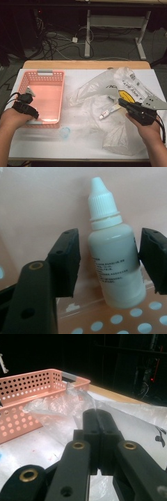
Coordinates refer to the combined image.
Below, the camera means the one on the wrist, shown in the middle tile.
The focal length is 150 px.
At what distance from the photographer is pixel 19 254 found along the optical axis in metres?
0.12

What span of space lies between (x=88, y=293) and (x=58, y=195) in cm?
8.0

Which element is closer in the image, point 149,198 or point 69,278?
point 69,278

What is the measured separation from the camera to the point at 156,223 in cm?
11.4

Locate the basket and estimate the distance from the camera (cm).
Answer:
[23,198], 11.2 cm

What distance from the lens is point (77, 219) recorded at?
0.11 meters

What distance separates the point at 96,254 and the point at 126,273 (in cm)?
2.2

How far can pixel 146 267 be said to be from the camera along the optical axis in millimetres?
85

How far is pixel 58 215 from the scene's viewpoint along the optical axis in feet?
0.37

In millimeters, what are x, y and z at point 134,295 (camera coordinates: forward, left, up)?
(93, -32, -29)

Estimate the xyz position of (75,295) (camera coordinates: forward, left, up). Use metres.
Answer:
(0.126, 0.006, -0.037)

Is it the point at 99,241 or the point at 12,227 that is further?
the point at 12,227

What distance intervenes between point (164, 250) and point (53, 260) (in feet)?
0.17

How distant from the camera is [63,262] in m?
0.07

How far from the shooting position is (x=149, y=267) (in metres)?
0.08

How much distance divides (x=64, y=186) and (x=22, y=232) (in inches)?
1.77

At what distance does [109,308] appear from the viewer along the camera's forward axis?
119mm
